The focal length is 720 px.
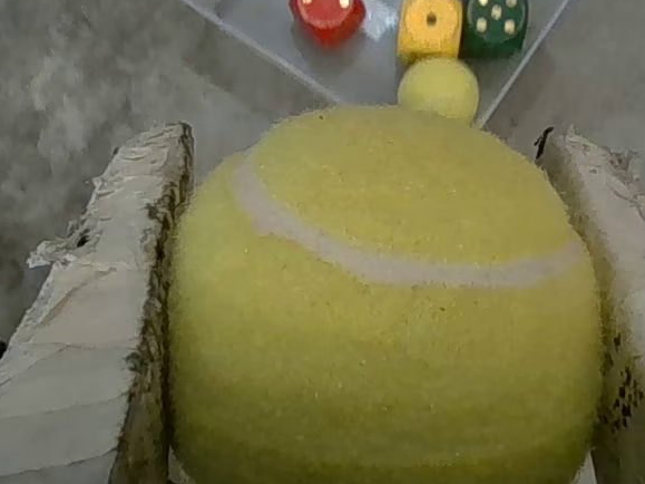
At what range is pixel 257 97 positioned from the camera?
627mm

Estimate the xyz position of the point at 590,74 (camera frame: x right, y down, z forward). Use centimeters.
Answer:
(22.9, -14.4, 60.9)

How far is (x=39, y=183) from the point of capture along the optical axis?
0.638m

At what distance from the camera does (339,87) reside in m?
0.622

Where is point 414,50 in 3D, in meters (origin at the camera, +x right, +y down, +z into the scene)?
(0.074, -0.155, 0.572)

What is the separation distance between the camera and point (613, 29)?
60.9cm

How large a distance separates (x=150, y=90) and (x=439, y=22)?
0.855 ft

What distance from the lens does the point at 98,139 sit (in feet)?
2.087

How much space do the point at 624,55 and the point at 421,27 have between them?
0.605 ft

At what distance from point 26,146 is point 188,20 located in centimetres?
18.7

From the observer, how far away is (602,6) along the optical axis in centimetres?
61.0

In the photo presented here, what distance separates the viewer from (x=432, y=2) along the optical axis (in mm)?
566

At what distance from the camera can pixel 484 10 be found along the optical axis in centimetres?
56.3

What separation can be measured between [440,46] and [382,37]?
73 mm

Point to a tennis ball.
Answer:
(382, 325)
